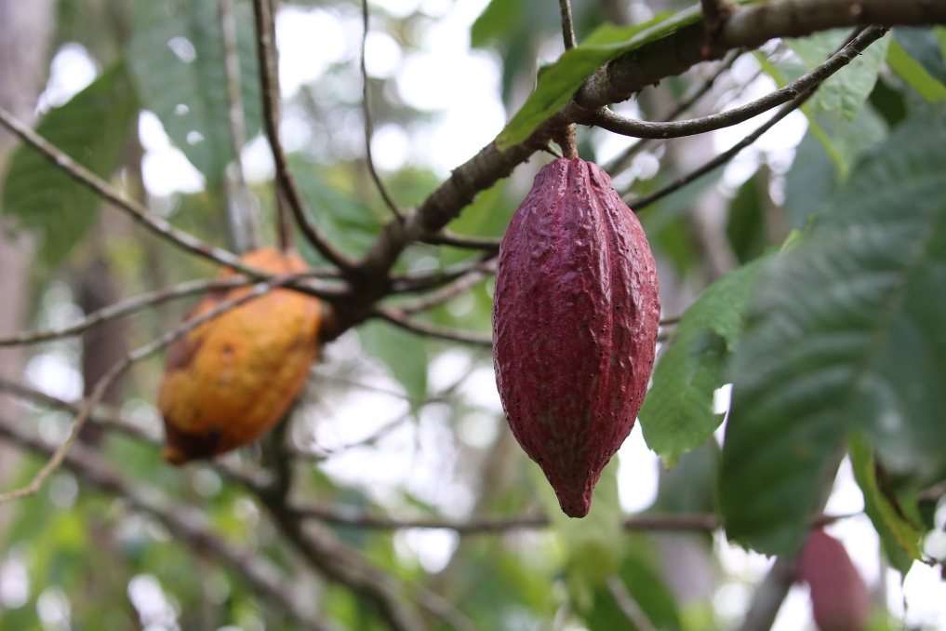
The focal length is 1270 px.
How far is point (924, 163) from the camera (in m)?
0.47
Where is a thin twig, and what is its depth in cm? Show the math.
Location: (745, 109)
Opposite edges: (598, 126), (885, 33)
Size in pixels = √((885 - 598)² + (126 - 33)²) = 302 px
True size ≈ 14.1 cm
Distance = focal length × true size / size in pixels = 1270 × 14.1 / 302 = 59.3 cm
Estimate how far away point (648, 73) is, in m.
0.56
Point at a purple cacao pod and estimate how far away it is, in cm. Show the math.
Location: (572, 326)
Opposite edges: (569, 516), (575, 161)
Size in pixels = √((575 - 569)² + (516 - 161)²) = 355 px
True size ≈ 16.6 cm
Distance = focal length × true size / size in pixels = 1270 × 16.6 / 355 = 59.4 cm
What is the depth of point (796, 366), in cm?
45.3
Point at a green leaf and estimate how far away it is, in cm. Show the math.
Location: (697, 367)
Opposite edges: (659, 454), (741, 267)
Size in pixels = √((741 - 659)² + (454 - 267)²) = 204 px
True size ≈ 11.3 cm
Distance = focal length × true size / size in pixels = 1270 × 11.3 / 204 = 70.3 cm
